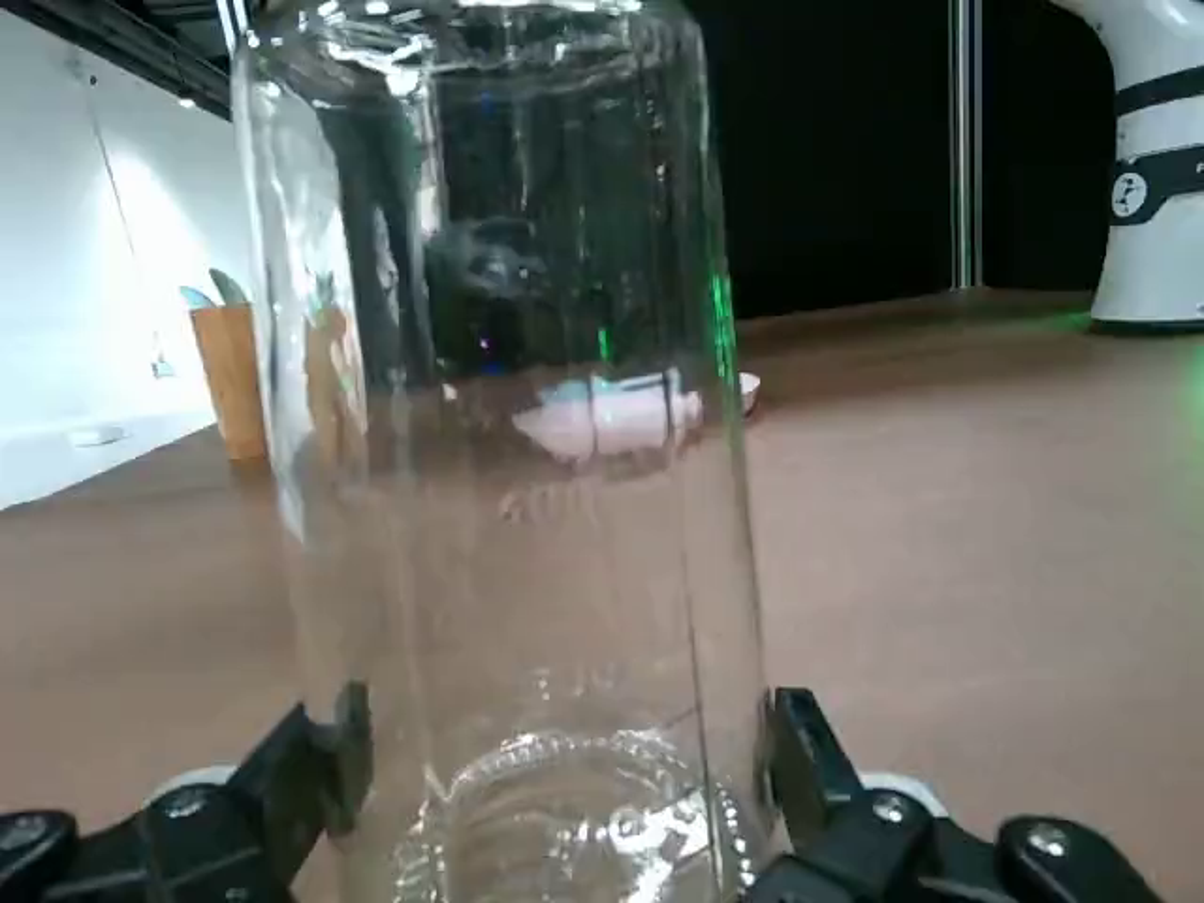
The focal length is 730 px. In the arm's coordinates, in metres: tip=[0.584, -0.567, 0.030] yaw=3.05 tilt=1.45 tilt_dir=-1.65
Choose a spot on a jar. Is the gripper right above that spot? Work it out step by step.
Jar: pixel (497, 431)
Where the gripper would land: (588, 816)
Error right in the image ≈ 0.001 m
Error up in the image ≈ -0.025 m, ignoring height (the point only appears above the landing spot because of the viewpoint)
Image right, in the arm's axes = (cos(yaw), sin(yaw)) = (cos(3.05), sin(3.05)) = (-0.996, 0.091)
Image up, in the arm's axes = (-sin(yaw), cos(yaw)) = (-0.091, -0.996)
Move = error right × image right + error up × image up = 0.001 × (-0.996, 0.091) + (-0.025) × (-0.091, -0.996) = (0.001, 0.025) m
Goal = tip + move = (0.584, -0.567) + (0.001, 0.025) = (0.585, -0.542) m
Distance to move = √(0.001² + 0.025²) = 0.025 m
Lined up (within 0.02 m)? 0.025 ≥ 0.02, so no
